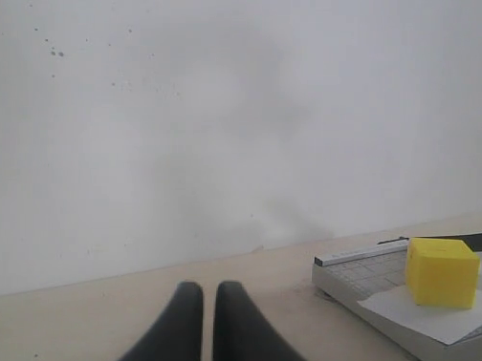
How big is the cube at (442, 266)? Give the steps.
Real size ≈ 8.2 cm
Edge pixels: (439, 306), (445, 238)
Size in pixels = √((445 - 439)² + (306 - 238)²) = 68 px
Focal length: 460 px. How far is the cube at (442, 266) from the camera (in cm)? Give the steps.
Depth = focal length × real size / size in pixels = 460 × 8.2 / 68 = 55.5 cm
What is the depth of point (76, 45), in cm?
59.4
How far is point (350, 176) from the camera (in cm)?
80.5
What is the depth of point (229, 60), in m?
0.666
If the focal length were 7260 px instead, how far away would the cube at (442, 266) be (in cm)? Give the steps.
Depth = focal length × real size / size in pixels = 7260 × 8.2 / 68 = 875.5 cm
